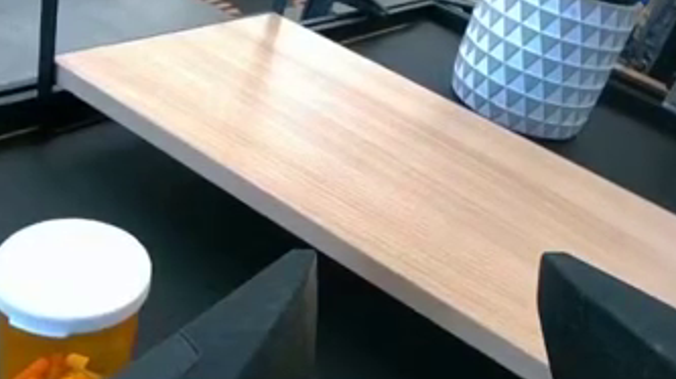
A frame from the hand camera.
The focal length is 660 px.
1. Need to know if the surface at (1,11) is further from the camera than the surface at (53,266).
yes
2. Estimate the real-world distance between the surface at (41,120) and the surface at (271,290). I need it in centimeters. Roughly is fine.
36 centimeters
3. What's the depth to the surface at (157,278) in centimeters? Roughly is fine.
33 centimeters
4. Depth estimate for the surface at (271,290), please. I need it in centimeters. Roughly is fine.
9 centimeters
